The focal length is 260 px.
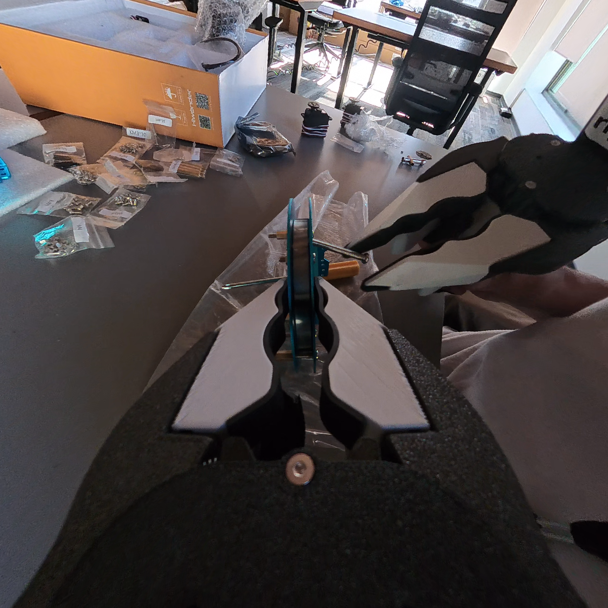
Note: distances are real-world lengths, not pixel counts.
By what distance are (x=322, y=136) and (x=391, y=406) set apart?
53.3cm

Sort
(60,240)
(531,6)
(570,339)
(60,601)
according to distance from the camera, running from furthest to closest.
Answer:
(531,6), (60,240), (570,339), (60,601)

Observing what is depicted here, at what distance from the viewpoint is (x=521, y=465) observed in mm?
151

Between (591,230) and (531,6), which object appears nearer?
(591,230)

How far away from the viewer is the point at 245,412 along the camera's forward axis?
0.218ft

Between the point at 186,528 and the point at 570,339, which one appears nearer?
the point at 186,528

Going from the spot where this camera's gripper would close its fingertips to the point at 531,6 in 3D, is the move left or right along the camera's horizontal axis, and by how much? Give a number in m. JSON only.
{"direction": "right", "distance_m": 3.150}

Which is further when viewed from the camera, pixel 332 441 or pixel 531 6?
pixel 531 6

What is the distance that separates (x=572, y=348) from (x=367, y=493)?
20.0 cm

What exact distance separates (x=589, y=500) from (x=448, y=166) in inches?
7.73

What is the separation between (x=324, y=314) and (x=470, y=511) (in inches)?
2.74

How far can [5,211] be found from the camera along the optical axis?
0.812 feet

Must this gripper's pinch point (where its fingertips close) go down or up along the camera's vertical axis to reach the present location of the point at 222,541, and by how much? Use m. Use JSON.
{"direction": "down", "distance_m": 0.054}

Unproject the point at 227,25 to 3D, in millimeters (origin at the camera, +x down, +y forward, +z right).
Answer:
(-481, 440, -133)

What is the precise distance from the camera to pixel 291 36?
3.95m

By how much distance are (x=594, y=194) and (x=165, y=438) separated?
0.23 meters

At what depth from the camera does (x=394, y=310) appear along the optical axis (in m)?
0.27

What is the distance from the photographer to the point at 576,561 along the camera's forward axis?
0.426ft

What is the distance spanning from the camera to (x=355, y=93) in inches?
123.32

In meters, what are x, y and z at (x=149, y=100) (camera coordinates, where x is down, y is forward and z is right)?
(-0.274, 0.342, -0.207)

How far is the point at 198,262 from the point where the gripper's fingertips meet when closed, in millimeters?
151

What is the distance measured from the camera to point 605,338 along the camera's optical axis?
0.509 ft

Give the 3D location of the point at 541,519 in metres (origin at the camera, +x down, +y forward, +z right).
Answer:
(0.118, 0.139, 0.130)

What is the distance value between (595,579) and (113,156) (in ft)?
1.78

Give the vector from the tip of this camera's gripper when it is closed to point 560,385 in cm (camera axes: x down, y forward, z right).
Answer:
(6.4, 0.4, 15.7)

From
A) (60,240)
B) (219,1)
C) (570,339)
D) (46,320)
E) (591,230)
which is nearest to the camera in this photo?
(591,230)

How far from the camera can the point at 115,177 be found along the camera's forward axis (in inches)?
11.33
